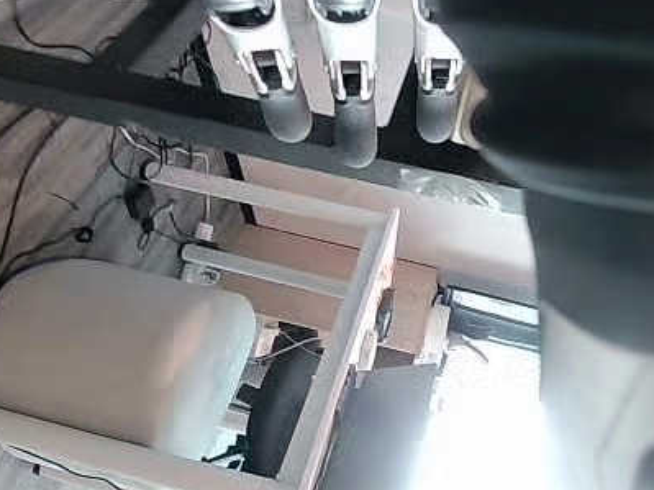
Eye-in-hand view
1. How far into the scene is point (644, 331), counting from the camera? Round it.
~6 cm.
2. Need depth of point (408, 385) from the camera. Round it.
~106 cm.
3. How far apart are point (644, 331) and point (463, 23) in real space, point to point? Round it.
~5 cm.
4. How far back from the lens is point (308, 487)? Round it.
~91 cm.
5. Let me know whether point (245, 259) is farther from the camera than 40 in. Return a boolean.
True
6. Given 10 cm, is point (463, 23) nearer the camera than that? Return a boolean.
True
